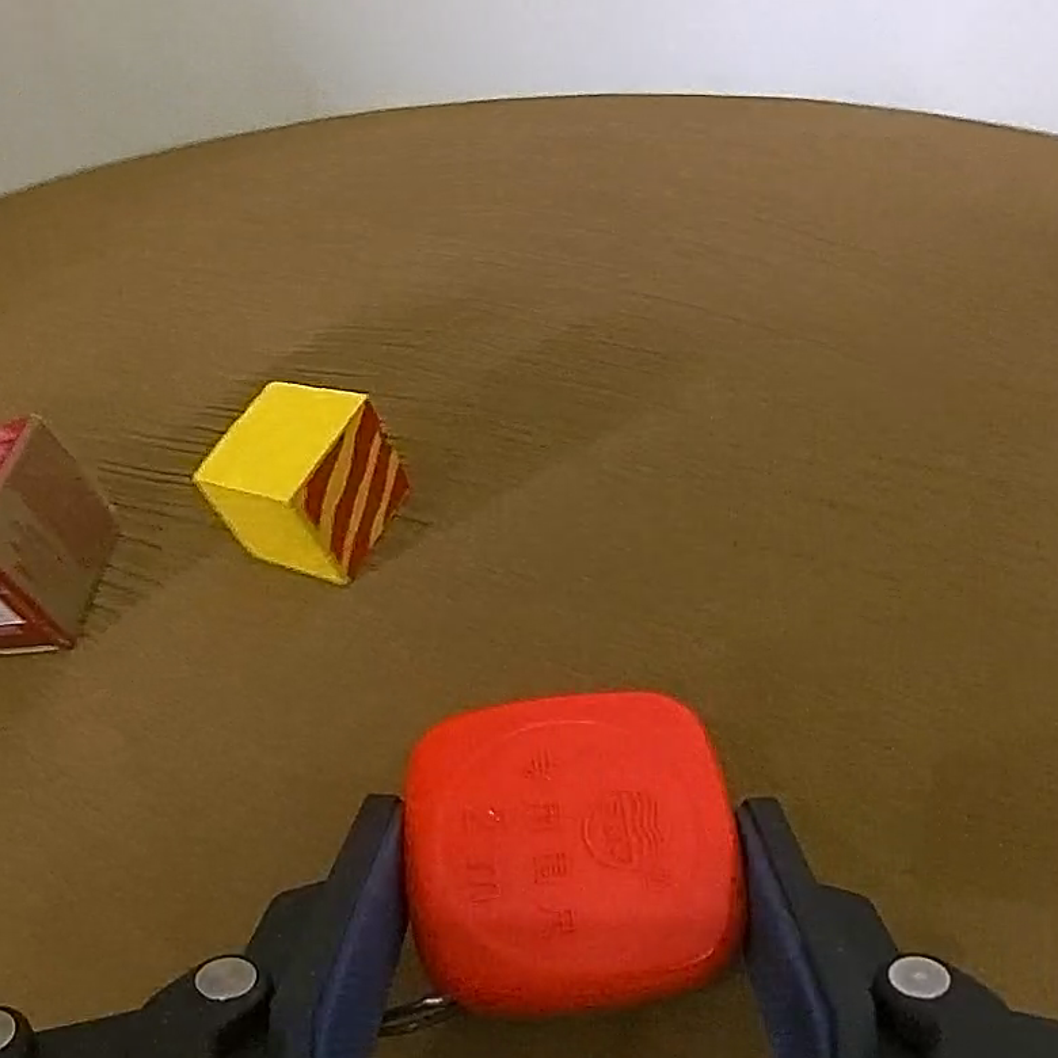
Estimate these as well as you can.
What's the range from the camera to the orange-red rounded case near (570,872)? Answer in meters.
0.094
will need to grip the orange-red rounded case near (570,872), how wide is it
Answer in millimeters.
41
